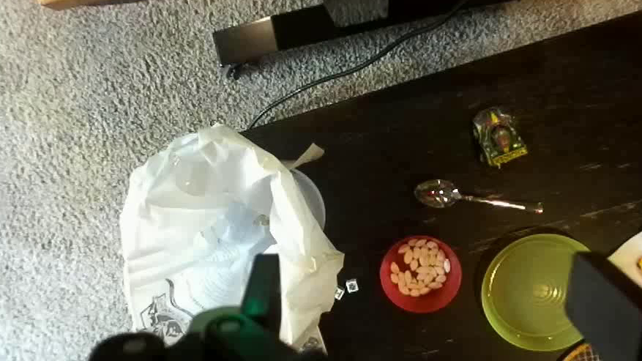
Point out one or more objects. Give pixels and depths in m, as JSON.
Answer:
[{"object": "table", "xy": [623, 106], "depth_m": 0.780}, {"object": "toy car", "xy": [500, 137], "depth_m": 0.788}]

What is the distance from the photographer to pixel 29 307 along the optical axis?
1395 millimetres

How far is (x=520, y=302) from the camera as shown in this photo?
82.5 centimetres

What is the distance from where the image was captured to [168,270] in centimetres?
60.2

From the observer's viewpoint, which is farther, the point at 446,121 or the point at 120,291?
the point at 120,291

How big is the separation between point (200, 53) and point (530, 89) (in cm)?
78.3

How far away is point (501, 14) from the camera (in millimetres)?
1175

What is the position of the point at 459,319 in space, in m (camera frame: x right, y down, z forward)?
(0.221, 0.223, 0.845)

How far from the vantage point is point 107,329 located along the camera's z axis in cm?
138.1

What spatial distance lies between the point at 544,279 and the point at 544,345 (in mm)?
102

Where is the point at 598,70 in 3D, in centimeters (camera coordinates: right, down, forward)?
(39.8, -15.7, 77.9)

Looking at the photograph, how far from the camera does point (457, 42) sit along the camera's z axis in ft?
3.941

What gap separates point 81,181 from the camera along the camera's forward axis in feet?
4.426

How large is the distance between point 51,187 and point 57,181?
0.074 feet

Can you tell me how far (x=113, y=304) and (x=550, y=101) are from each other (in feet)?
3.716

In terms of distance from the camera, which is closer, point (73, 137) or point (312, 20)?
point (312, 20)

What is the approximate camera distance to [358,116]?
2.723 ft

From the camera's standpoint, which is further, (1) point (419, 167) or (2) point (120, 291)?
(2) point (120, 291)
